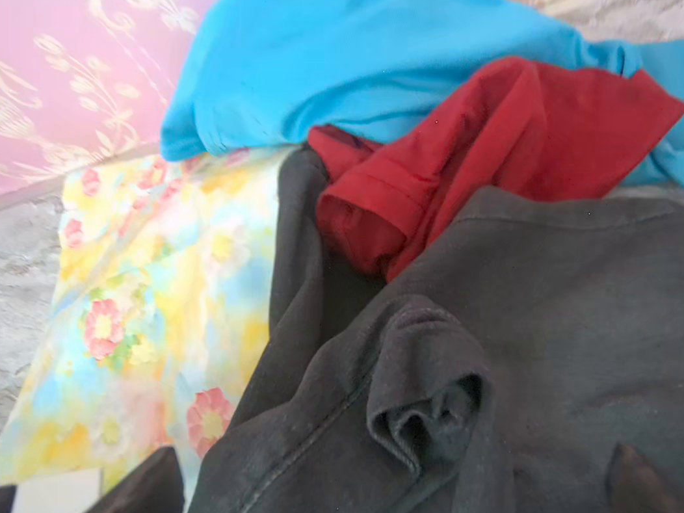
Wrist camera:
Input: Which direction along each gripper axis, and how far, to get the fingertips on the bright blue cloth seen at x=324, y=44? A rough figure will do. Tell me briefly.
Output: It's 42 millimetres left, 51 millimetres up and 270 millimetres forward.
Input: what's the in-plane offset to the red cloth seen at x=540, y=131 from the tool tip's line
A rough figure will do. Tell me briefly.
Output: That's 101 millimetres right and 8 millimetres up.
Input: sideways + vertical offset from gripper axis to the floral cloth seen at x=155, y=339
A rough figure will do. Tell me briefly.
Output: Go 199 millimetres left and 170 millimetres down.
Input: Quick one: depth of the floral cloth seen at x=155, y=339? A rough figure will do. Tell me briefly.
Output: Close to 379 millimetres.
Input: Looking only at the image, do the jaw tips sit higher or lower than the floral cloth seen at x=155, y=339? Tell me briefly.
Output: In the image, the jaw tips appear lower than the floral cloth seen at x=155, y=339.
